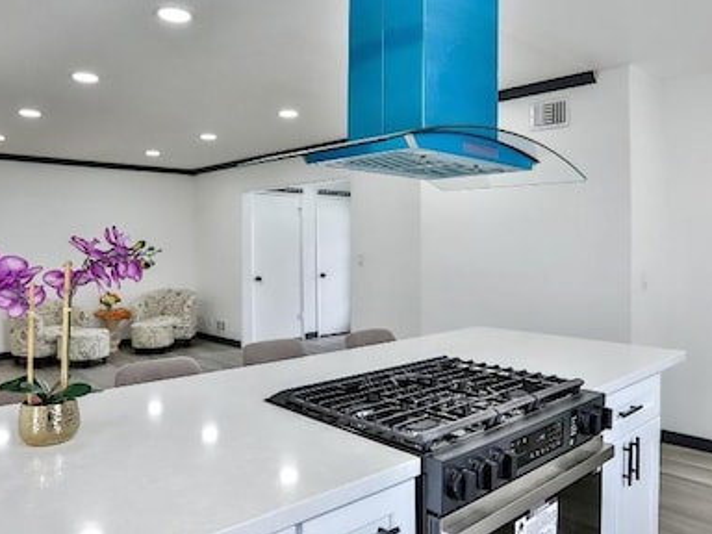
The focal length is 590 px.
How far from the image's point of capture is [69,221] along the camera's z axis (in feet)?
24.9

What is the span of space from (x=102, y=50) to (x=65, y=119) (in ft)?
6.77

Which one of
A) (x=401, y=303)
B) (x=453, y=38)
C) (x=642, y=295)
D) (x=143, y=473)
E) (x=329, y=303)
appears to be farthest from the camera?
(x=329, y=303)

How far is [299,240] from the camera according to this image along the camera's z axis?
320 inches

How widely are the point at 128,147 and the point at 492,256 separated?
4.31 m

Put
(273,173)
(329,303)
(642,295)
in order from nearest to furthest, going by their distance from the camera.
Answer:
(642,295), (273,173), (329,303)

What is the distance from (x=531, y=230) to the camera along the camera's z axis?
13.1ft

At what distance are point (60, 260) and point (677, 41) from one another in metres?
7.13

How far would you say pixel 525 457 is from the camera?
4.96 feet

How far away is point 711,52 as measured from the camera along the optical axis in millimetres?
3231

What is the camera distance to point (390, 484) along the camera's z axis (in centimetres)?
124

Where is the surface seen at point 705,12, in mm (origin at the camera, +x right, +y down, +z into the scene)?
(1671, -1218, 2674)

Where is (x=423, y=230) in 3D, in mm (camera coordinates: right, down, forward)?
(558, -295, 4739)

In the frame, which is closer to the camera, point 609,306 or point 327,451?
point 327,451

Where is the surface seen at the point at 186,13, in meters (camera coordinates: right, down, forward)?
(-0.81, -1.21, 2.85)

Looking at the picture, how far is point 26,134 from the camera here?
5.83m

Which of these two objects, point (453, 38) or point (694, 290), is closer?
point (453, 38)

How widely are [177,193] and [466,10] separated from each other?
7253 mm

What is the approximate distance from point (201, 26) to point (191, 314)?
5.49 metres

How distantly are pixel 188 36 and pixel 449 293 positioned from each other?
102 inches

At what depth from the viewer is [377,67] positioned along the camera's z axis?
1788 millimetres

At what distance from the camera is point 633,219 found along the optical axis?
3.48 metres

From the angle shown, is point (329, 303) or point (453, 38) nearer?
point (453, 38)
